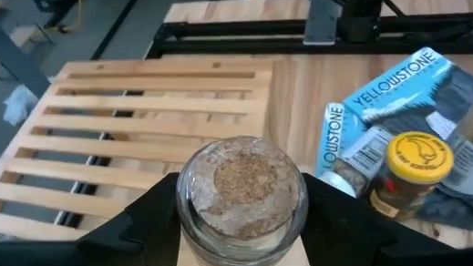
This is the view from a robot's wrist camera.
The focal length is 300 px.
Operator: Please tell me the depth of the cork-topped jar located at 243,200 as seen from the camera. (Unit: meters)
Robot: roughly 0.09m
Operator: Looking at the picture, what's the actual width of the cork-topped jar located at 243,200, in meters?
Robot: roughly 0.04m
